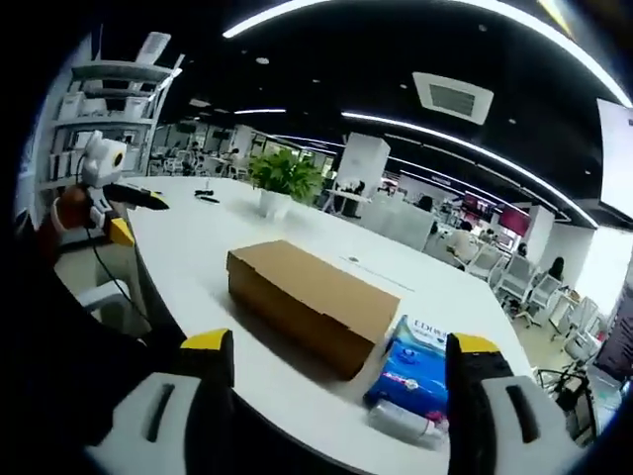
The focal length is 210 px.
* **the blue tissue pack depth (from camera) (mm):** 240
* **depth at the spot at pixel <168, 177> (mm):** 1212
